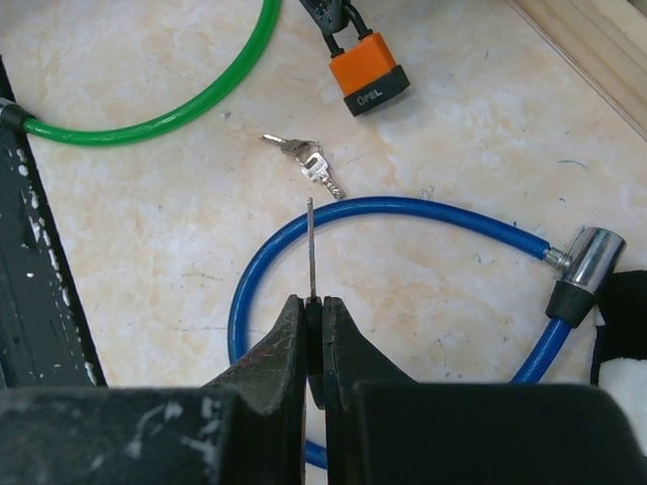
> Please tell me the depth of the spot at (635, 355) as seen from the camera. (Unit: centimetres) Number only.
23
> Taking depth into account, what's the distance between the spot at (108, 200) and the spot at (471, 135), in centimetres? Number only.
29
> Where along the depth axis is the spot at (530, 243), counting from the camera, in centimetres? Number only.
27
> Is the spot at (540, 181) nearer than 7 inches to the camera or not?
no
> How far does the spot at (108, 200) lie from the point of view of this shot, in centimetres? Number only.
35
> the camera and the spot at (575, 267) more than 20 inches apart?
no
